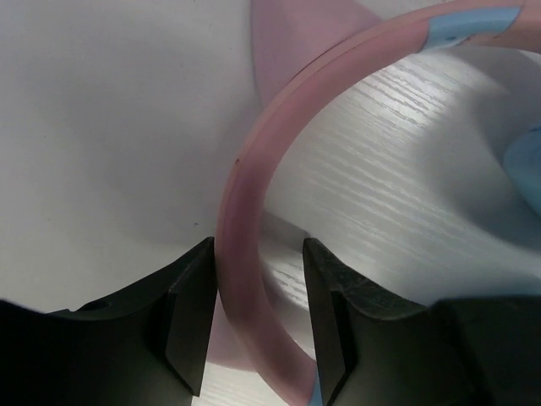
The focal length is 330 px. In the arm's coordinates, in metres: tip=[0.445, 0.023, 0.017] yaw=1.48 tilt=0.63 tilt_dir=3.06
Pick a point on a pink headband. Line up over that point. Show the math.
Pink headband: pixel (246, 194)
Going straight down, the gripper lands at: (260, 243)
Gap right in the image ≈ -0.003 m
Gap up in the image ≈ 0.027 m
Image right, in the arm's axes = (cos(yaw), sin(yaw)) = (cos(1.48), sin(1.48)) = (0.091, 0.996)
Image up, in the arm's axes = (-sin(yaw), cos(yaw)) = (-0.996, 0.091)
Move = gap right * image right + gap up * image up = -0.003 * (0.091, 0.996) + 0.027 * (-0.996, 0.091) = (-0.027, -0.001) m
Goal = tip + move = (0.445, 0.023) + (-0.027, -0.001) = (0.418, 0.022) m
Distance to move = sqrt((-0.027)^2 + (-0.001)^2) = 0.027 m
Already lined up (within 0.02 m)? 0.027 >= 0.02, so no
